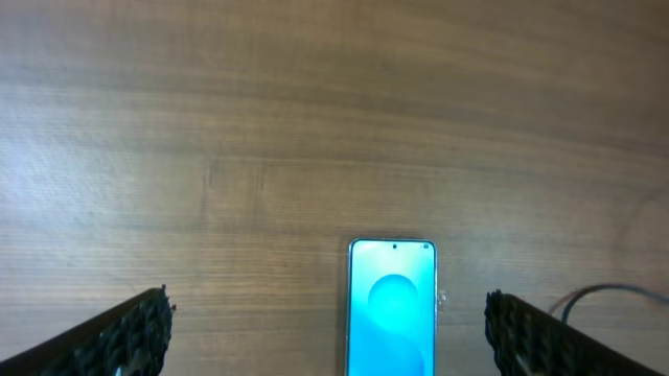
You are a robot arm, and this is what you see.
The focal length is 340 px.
Camera frame question: should the TCP go up or down to point at the phone?
down

To center the gripper on the phone, go left or right?
right

What's the along-axis gap between the gripper tips and the phone? Give it in m.
about 0.110 meters

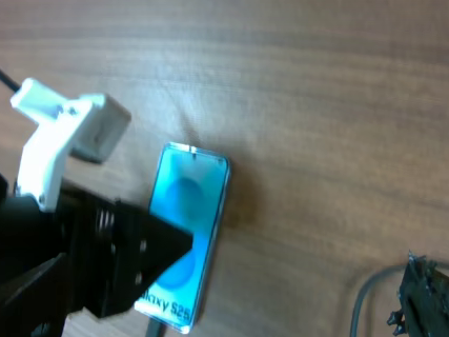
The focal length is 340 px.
To center the gripper on the phone, go left or right?
left

What's the along-axis gap between the gripper tips and the phone? Give it in m.
about 0.185 meters

